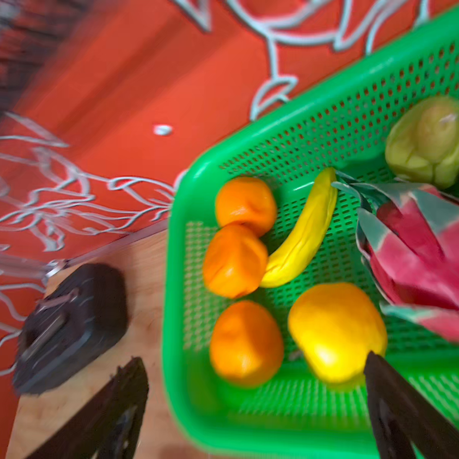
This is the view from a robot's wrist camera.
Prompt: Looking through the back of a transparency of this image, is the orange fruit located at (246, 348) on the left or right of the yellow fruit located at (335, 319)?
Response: right

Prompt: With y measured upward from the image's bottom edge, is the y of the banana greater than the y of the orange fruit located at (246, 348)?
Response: yes

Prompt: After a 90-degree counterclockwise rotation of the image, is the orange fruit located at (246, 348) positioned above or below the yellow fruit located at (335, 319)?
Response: below

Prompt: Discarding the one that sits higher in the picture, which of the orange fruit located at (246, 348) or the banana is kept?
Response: the orange fruit

